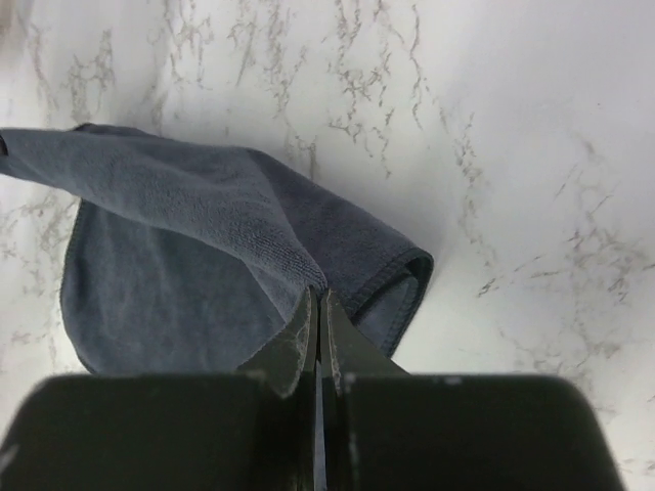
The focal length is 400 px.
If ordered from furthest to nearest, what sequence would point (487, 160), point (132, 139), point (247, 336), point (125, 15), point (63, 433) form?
point (125, 15)
point (247, 336)
point (132, 139)
point (487, 160)
point (63, 433)

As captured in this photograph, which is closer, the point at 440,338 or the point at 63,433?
the point at 63,433

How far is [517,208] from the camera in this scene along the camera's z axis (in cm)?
20.9

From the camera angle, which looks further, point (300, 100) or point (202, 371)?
point (202, 371)

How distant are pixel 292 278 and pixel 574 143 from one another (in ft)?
0.509

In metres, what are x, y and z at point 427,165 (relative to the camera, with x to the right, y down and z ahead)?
(0.058, -0.047, 0.229)

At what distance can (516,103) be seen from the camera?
20.7cm

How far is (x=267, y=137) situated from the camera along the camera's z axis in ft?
0.902

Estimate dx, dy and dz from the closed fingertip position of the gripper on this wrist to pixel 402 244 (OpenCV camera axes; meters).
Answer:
(0.039, -0.021, 0.045)

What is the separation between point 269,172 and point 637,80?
186 millimetres

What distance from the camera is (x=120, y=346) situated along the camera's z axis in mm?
348

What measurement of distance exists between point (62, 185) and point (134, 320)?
5.26 inches

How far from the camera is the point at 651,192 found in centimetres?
18.4

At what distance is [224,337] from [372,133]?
0.581 feet

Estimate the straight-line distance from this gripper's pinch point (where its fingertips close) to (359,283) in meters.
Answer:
0.034

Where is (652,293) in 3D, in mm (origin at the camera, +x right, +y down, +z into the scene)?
(154, 22, 186)

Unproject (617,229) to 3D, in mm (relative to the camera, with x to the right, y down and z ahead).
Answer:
(141, -8, 191)

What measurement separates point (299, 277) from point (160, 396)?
0.128 metres

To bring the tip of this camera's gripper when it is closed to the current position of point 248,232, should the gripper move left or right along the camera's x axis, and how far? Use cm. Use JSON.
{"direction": "left", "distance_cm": 3.2}

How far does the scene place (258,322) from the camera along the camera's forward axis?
10.95 inches

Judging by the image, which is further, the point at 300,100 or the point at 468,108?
the point at 300,100

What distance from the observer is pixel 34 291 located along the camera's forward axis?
413 millimetres

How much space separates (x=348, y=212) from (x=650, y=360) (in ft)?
0.529

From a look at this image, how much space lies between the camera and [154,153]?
235 millimetres

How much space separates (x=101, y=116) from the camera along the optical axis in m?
0.350

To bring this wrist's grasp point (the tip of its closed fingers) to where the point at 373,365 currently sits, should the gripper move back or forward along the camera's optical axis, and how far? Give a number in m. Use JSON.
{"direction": "back", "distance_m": 0.067}

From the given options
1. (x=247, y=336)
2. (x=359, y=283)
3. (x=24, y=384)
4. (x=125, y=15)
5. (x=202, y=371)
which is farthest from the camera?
(x=24, y=384)
